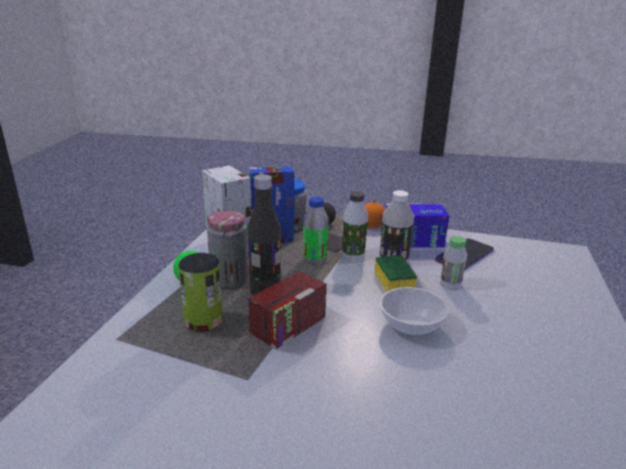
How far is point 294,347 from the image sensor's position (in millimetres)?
836

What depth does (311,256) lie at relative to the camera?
1.071 meters

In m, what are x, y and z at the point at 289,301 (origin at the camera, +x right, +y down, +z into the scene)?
(-0.039, 0.109, 0.827)

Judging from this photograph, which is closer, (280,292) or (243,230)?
(280,292)

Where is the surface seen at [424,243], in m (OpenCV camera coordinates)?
(0.256, 0.021, 1.166)

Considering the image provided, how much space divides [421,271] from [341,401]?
0.423m

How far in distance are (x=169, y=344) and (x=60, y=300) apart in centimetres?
171.0

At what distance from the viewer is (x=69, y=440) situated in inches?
25.84

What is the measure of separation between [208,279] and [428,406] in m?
0.387

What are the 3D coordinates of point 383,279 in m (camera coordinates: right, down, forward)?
(0.139, 0.089, 1.003)

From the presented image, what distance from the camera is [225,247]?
94.8cm

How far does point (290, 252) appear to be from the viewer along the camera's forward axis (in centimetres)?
113.4

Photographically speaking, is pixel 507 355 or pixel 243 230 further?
pixel 243 230

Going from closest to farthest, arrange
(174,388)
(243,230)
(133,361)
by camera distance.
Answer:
(174,388), (133,361), (243,230)

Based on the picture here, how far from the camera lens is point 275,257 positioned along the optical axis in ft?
3.063

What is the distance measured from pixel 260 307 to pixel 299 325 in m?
0.082

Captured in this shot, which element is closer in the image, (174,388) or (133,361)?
(174,388)

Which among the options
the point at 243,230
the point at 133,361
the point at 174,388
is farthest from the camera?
the point at 243,230

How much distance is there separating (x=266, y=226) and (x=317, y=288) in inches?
5.67

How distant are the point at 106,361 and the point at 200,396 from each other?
176mm

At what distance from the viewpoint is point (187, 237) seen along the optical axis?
2.880m

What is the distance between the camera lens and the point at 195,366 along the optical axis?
78.8cm

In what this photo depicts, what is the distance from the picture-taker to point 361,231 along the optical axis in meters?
1.072
